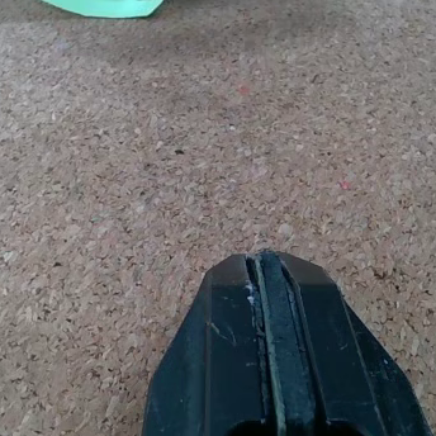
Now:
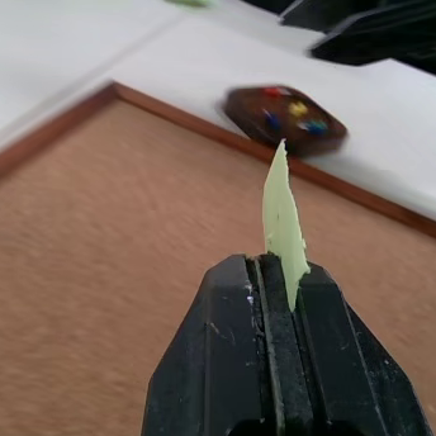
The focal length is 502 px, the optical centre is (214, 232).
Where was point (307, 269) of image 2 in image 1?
on the gripper
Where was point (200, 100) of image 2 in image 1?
out of view
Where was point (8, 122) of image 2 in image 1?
out of view
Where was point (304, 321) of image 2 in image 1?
on the gripper
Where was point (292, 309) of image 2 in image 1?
on the gripper
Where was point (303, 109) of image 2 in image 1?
out of view
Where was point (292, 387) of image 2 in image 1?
on the gripper
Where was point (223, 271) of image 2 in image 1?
on the gripper
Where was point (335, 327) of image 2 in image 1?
on the gripper
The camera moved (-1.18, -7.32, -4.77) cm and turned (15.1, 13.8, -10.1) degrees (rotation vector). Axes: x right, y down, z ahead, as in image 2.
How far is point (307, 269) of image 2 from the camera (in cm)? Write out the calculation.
Same point in image 1: it moves with the camera, so can't triangulate
Depth by eye ≈ 8.1 cm
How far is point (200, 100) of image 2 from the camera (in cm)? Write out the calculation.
Same point in image 1: out of view, so can't triangulate
Depth by eye ≈ 41.9 cm
